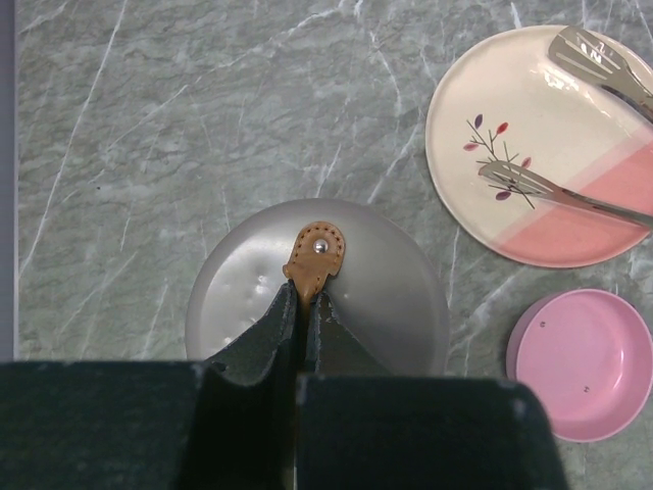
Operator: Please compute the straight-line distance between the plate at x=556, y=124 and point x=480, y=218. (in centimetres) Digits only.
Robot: 10.7
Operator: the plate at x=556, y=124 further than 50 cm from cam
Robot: no
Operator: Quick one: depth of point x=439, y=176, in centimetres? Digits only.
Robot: 33.4
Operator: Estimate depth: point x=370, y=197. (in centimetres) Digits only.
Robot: 34.3
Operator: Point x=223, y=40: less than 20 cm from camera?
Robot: no
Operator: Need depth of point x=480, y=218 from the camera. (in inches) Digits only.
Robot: 13.0
